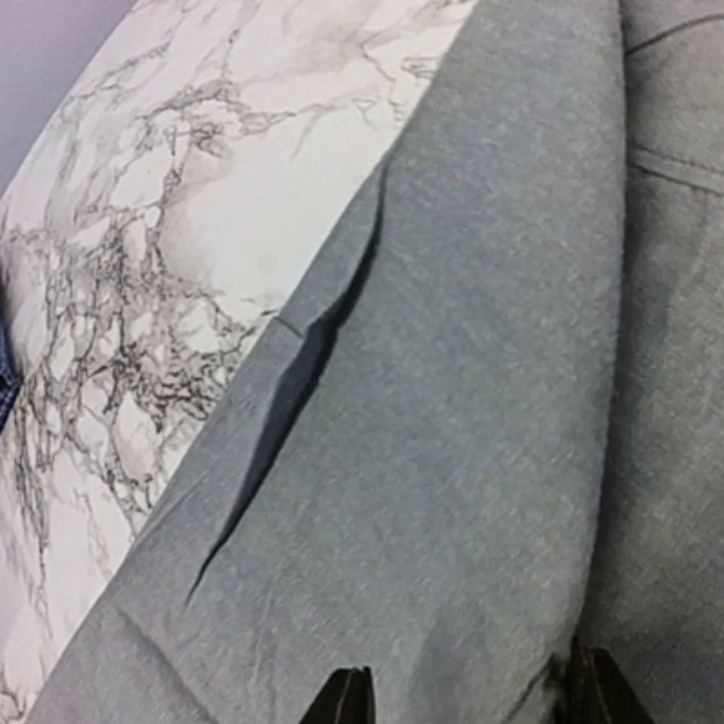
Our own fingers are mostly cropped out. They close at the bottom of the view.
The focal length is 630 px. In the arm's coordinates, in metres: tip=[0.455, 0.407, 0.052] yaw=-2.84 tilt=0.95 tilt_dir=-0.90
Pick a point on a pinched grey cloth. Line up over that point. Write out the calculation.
Pinched grey cloth: pixel (655, 360)
Spot straight below the gripper: (503, 684)
Error right in the image ≈ 0.036 m
Error up in the image ≈ 0.063 m
Image right, in the arm's axes = (cos(yaw), sin(yaw)) = (cos(-2.84), sin(-2.84)) = (-0.955, -0.297)
Image up, in the arm's axes = (-sin(yaw), cos(yaw)) = (0.297, -0.955)
Move = error right × image right + error up × image up = 0.036 × (-0.955, -0.297) + 0.063 × (0.297, -0.955) = (-0.016, -0.071) m
New position = tip + move = (0.455, 0.407) + (-0.016, -0.071) = (0.439, 0.336) m
Length of the move = √((-0.016)² + (-0.071)²) = 0.073 m
Lined up before moving (within 0.02 m)? 0.073 ≥ 0.02, so no
